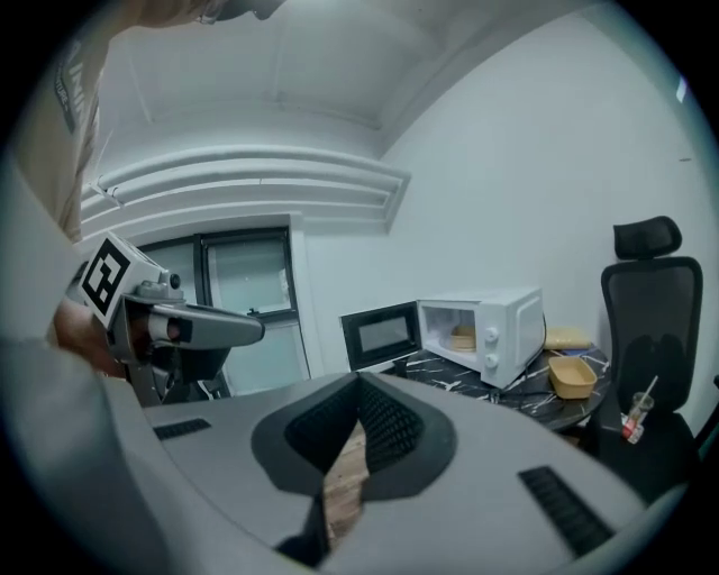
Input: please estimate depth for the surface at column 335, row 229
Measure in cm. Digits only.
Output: 159.9
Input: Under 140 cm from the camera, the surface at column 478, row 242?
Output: Yes
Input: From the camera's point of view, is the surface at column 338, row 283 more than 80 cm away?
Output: Yes
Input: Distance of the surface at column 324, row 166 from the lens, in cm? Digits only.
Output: 122.8
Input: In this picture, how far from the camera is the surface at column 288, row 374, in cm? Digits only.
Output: 153.8
